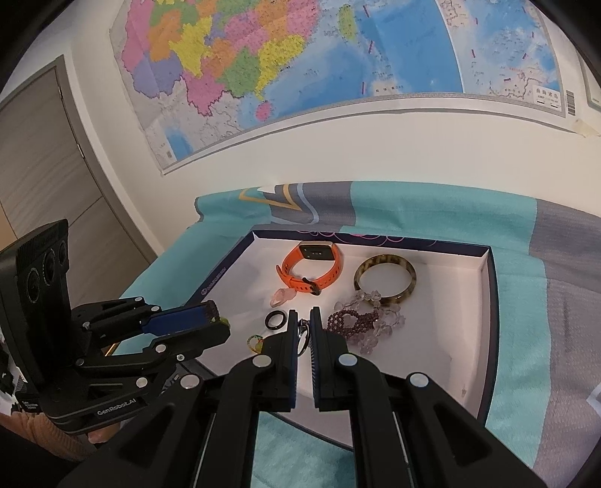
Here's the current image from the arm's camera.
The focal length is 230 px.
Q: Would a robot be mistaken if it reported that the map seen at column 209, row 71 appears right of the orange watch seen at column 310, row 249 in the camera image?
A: yes
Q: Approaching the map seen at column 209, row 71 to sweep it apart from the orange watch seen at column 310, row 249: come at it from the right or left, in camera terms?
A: right
